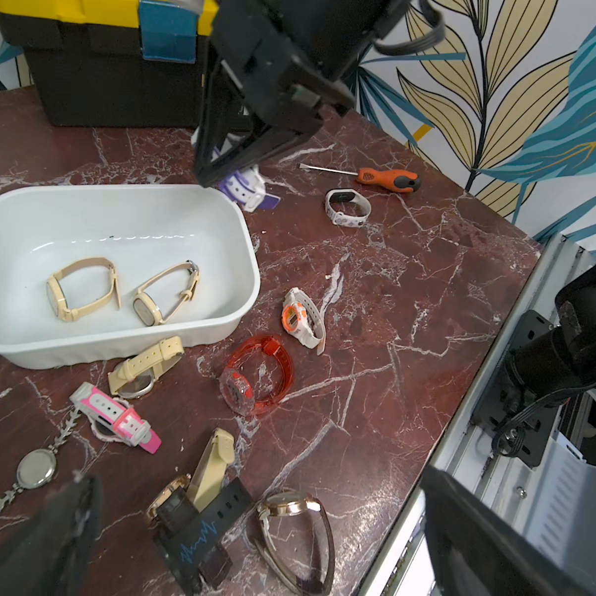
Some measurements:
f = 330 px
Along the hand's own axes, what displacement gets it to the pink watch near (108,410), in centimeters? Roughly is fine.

In the end effector's own frame, reaching the pink watch near (108,410) takes a move of 12 cm to the left, 10 cm down and 13 cm forward.

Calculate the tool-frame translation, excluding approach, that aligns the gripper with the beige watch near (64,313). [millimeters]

To center the beige watch near (64,313) on the tool axis, the gripper moves 184 mm to the left and 67 mm down.

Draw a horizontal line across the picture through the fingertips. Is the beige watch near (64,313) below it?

No.

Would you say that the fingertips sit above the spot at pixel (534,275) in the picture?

No.

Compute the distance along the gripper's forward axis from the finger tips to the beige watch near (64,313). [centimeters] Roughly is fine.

About 21 cm, forward only.

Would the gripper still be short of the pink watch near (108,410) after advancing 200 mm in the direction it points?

No.

